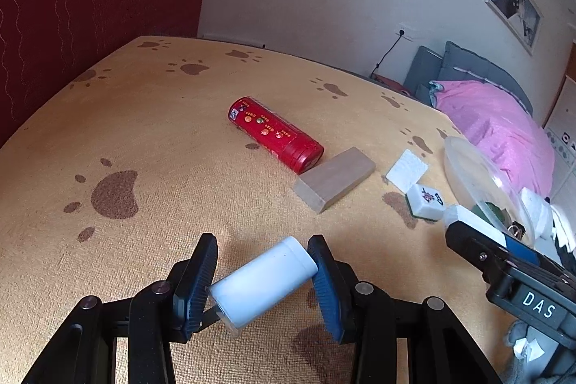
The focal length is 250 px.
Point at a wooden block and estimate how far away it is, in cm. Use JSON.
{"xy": [324, 184], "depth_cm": 18.4}
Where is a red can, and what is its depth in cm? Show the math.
Position in the image: (279, 136)
Opposite edges: (264, 147), (284, 120)
Size in pixels = √((284 - 264)² + (147 - 120)²) = 34 px
Actual size ≈ 2.9 cm
Distance from the camera = focal length × actual size / size in pixels = 250 × 2.9 / 34 = 21.3 cm
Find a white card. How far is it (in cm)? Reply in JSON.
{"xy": [410, 168], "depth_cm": 21.0}
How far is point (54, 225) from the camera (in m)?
0.118
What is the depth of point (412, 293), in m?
0.144
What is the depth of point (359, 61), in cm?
151.2
